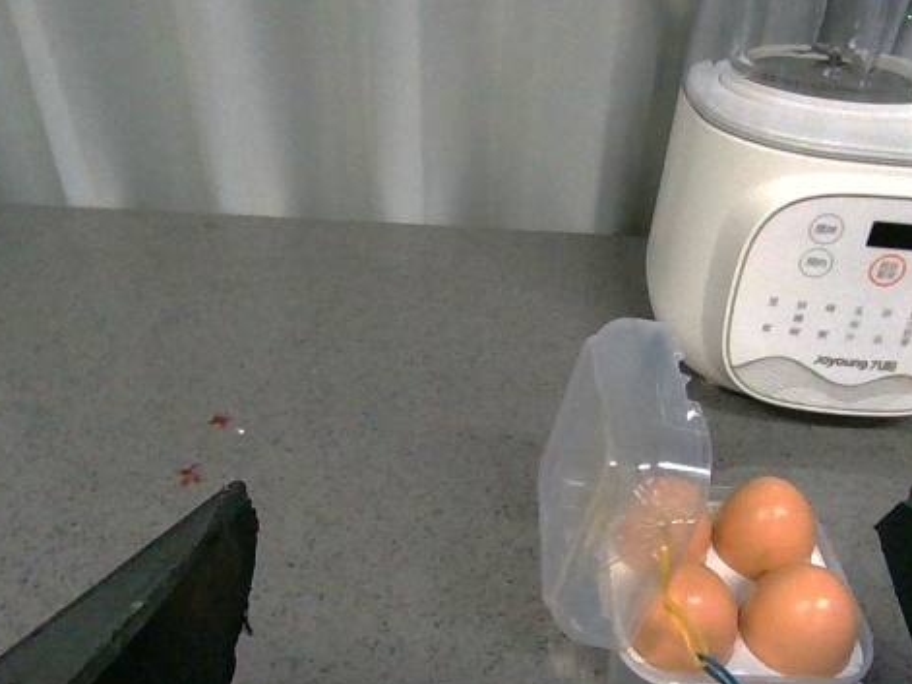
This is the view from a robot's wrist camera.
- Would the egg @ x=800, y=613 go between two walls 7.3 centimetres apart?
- yes
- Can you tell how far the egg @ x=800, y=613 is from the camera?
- approx. 28.3 centimetres
